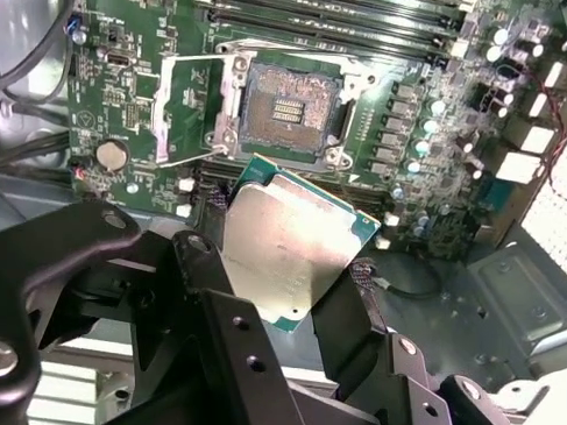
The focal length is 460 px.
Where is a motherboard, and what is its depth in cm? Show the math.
Position in the image: (413, 106)
Opposite edges: (72, 129), (564, 129)
Span in the image = 564 - 72 = 492 px
Actual span ~ 31.4 cm
Depth = focal length * actual span / span in the image = 460 * 31.4 / 492 = 29.4 cm
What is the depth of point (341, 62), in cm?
28.2
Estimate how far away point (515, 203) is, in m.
0.310
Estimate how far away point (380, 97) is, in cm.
29.4
